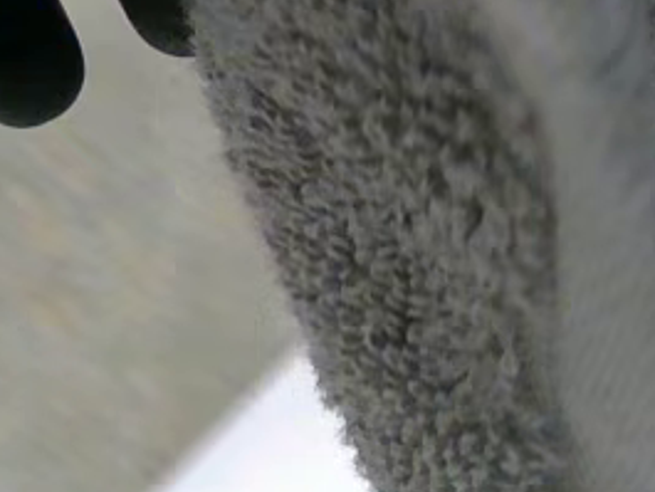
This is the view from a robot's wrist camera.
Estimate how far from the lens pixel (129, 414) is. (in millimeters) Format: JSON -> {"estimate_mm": 709}
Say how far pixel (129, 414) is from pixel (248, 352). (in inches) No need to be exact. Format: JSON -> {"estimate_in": 4}
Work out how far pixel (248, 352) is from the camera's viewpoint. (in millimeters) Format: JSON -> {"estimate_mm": 735}
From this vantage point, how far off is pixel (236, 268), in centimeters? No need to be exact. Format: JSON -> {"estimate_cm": 72}
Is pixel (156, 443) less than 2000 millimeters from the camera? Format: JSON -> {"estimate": true}
